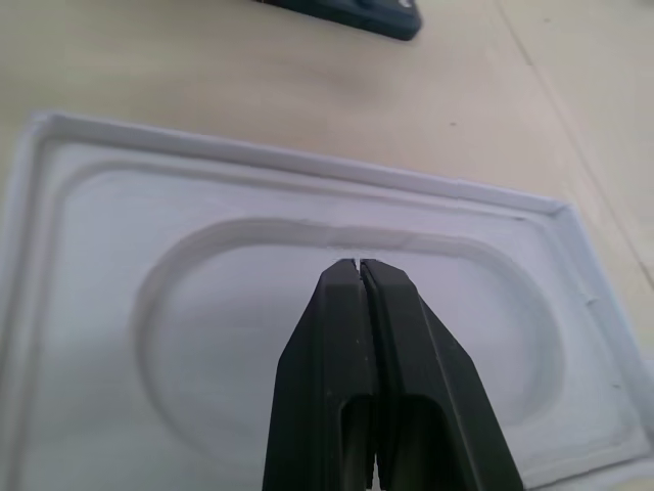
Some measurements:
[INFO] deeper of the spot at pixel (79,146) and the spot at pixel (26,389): the spot at pixel (79,146)
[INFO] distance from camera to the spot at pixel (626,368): 147 millimeters
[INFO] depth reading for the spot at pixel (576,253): 167 millimeters
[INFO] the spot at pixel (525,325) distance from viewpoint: 145 millimeters
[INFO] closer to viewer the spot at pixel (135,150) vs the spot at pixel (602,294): the spot at pixel (135,150)
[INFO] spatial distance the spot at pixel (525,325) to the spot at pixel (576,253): 47 millimeters
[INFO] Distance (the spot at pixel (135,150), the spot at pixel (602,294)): 177 millimeters
